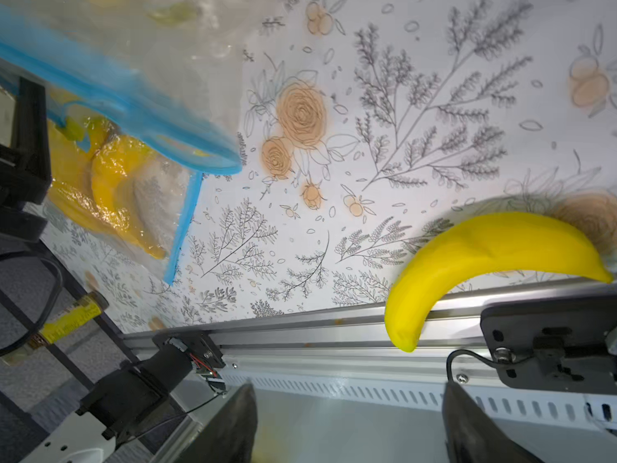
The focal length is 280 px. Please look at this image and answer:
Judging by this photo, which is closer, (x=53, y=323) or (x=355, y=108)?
(x=355, y=108)

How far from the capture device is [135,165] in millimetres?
291

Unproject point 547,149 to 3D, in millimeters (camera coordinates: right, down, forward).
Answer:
(123, -40, 128)

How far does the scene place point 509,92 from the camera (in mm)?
128

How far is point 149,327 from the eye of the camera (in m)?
0.580

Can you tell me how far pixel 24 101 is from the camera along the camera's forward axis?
0.190 m

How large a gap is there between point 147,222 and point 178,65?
20.4 centimetres

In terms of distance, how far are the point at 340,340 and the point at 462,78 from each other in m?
0.243

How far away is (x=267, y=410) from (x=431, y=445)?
28.5 cm

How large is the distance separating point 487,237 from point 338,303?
0.152m

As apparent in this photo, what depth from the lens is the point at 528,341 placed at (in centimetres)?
16.5

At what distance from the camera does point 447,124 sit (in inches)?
5.85

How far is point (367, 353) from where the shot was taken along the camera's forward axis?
27.9cm

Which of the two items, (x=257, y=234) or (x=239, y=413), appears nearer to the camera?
(x=239, y=413)

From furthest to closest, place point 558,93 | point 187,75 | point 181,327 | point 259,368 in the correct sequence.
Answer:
point 181,327
point 259,368
point 187,75
point 558,93

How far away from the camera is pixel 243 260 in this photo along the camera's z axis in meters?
0.312

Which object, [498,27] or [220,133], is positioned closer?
[498,27]

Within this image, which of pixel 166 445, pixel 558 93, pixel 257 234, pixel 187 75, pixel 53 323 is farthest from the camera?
pixel 166 445

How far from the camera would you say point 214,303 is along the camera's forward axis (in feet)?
1.293

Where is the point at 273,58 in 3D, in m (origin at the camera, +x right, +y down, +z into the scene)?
(-0.021, -0.104, 0.187)

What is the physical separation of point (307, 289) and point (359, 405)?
0.546 feet

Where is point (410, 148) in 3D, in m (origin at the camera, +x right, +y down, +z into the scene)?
(0.064, -0.048, 0.166)

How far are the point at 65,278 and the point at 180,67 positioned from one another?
0.657 meters
